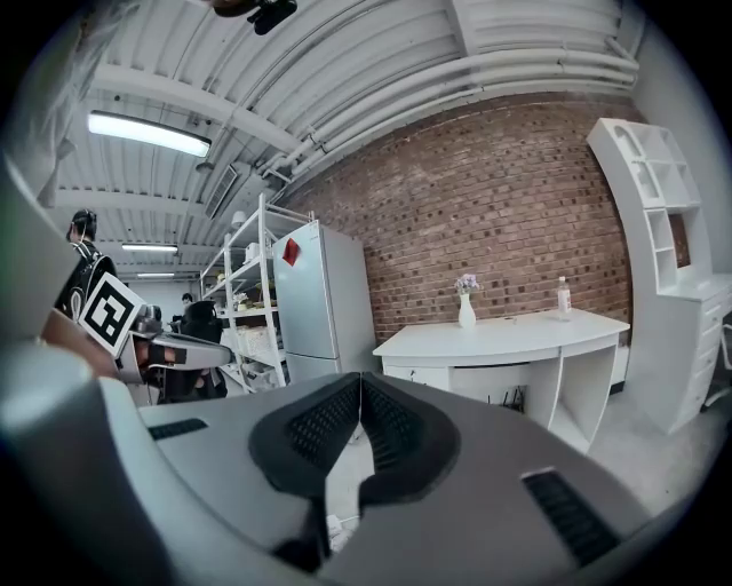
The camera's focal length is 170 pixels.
Question: Camera distance of the surface at [293, 247]? Report lengths in centimetres. Number only.
Answer: 106.5

Question: Report the depth difference of the surface at [375, 198] with respect to the surface at [459, 171]. Report lengths in centimetres. Number only.
Answer: 37.3

Question: For this image, determine the depth of the surface at [498, 397]. Report lengths in centimetres. Number only.
Answer: 92.3

Question: i need the depth for the surface at [405, 246]
Report lengths in centimetres. Number only.
Answer: 132.0

Question: Estimate how far from the lens the surface at [411, 267] is. Report lengths in centimetres. Number only.
Answer: 130.5

Question: How far away from the viewer does the surface at [304, 228] sit? Report lengths in centimetres. Number only.
Answer: 102.9

Question: Taking depth into account, what's the distance between the surface at [375, 198] and the surface at [405, 246]? Report lengths in centimetres. Number only.
Answer: 53.2

